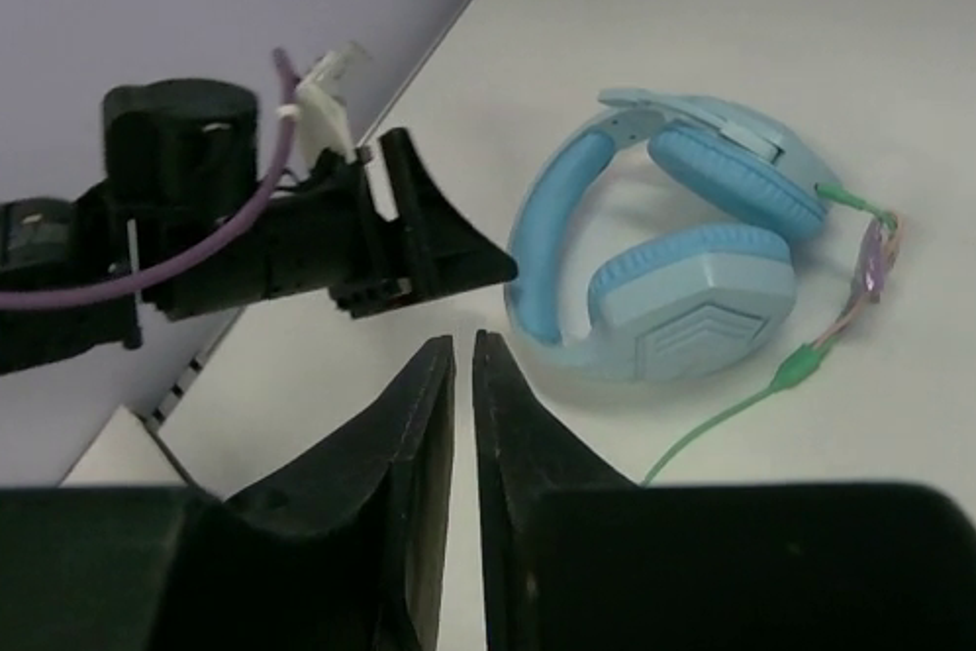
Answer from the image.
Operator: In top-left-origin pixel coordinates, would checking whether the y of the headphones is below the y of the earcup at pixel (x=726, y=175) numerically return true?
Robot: no
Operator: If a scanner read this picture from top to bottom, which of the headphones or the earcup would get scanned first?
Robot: the earcup
